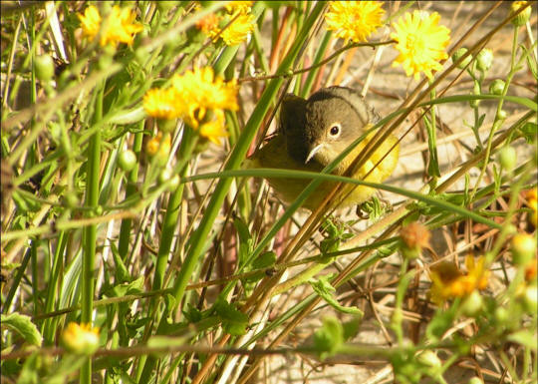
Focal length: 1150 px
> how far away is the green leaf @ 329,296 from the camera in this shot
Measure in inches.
Roughly 15.3in
